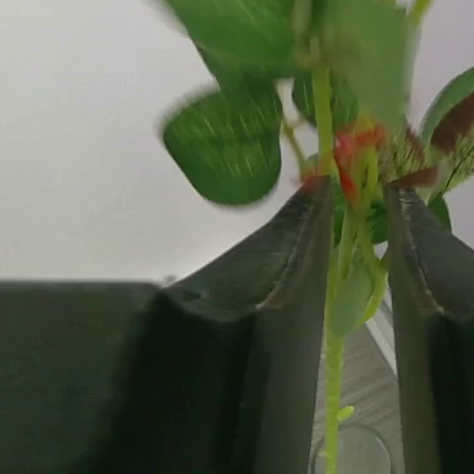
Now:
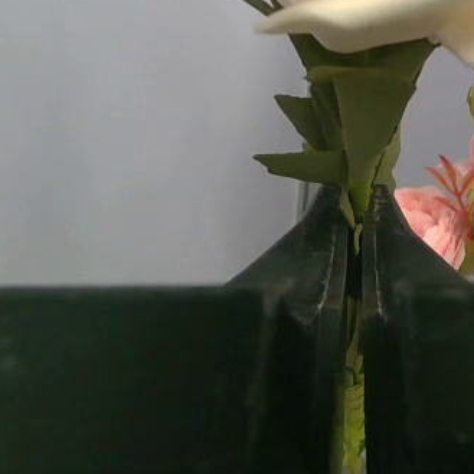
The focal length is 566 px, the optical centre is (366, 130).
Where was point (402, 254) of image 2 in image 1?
on the gripper
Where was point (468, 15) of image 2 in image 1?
moved
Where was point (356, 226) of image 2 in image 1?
on the gripper
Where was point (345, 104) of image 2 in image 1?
moved
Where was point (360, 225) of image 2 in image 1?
on the gripper
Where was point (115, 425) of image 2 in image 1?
on the gripper
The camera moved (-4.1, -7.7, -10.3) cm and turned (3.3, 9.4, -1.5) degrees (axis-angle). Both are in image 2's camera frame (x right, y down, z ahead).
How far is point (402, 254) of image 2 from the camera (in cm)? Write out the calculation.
Same point in image 1: it moves with the camera, so can't triangulate
Depth by eye ≈ 9.3 cm
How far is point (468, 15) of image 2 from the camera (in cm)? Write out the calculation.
Same point in image 1: it moved, so can't triangulate
Depth by eye ≈ 9.1 cm
